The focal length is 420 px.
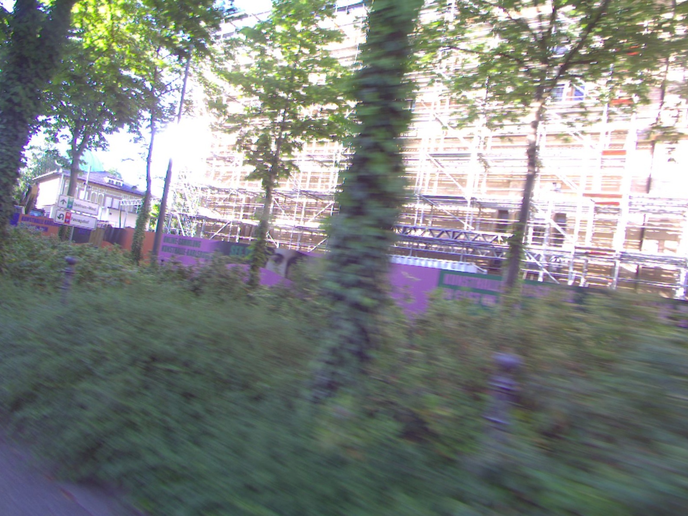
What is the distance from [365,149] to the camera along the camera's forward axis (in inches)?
111

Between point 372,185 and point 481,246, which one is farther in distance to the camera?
point 481,246

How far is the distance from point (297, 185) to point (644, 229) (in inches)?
763

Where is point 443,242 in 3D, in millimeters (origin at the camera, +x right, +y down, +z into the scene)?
(4744, -709, 19934)

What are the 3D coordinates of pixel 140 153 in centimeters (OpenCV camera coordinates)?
(-690, -343, 1491)

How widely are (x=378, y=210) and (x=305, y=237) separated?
24689 mm

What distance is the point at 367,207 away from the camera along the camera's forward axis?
288cm

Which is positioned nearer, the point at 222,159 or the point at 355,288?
the point at 355,288

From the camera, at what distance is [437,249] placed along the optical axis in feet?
64.8

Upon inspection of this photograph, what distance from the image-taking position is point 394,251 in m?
2.82

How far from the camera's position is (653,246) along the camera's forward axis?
16.9m

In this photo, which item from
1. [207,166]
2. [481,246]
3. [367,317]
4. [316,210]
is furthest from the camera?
[207,166]

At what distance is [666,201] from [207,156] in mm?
25731

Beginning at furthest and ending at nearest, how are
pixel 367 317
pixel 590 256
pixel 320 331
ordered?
pixel 590 256, pixel 320 331, pixel 367 317

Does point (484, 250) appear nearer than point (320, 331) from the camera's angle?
No

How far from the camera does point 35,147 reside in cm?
649

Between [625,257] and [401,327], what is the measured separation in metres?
15.4

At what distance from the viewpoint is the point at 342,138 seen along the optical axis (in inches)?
112

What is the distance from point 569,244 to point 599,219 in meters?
1.62

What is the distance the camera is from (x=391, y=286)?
2.84 m

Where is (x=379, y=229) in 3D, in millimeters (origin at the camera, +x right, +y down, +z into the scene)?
(236, -182, 2811)

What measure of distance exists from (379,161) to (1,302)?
443 cm

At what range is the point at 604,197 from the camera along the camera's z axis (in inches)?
619
